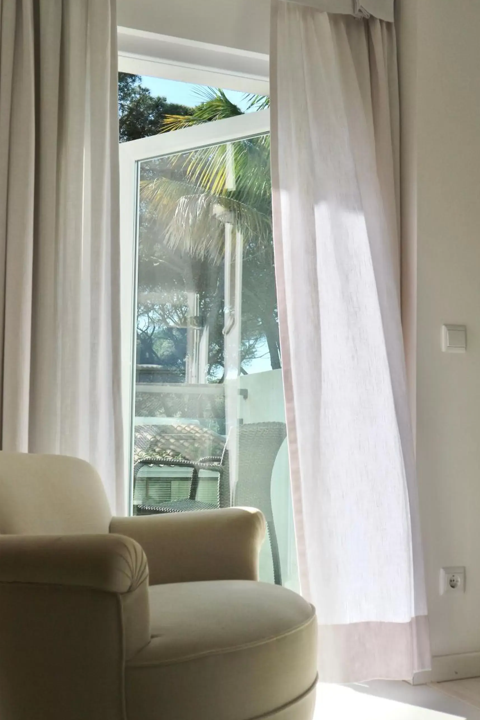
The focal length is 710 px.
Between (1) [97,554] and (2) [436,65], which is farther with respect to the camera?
(2) [436,65]

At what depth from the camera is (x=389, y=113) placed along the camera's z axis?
2788 mm

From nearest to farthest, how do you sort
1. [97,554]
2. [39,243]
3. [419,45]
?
1. [97,554]
2. [39,243]
3. [419,45]

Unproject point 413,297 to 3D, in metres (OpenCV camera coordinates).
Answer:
(0.66, -0.24, 2.70)

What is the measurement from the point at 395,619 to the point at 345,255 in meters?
1.31

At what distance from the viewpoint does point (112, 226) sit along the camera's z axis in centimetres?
243

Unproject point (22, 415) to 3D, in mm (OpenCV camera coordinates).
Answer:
(-693, 177, 2233)

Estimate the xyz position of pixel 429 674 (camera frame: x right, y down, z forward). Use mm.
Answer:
(694, 1150, 2565)

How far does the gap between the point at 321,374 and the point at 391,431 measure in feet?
1.06

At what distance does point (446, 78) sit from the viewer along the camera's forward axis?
110 inches

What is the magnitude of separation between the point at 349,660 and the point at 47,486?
1.27 metres

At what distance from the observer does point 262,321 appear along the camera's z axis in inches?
117

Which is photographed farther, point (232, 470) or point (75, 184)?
point (232, 470)

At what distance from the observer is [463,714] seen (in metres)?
2.24

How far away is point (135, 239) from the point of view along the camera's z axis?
9.41 ft

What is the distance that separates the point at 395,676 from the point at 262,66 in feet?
7.89

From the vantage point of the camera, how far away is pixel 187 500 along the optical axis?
281 cm

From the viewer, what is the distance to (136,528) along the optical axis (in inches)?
78.9

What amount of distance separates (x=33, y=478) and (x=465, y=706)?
161 cm

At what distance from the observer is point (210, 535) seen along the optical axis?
1.98 meters

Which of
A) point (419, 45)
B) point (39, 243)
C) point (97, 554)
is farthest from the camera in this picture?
point (419, 45)

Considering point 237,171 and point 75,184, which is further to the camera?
point 237,171

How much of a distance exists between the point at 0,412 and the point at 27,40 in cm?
122
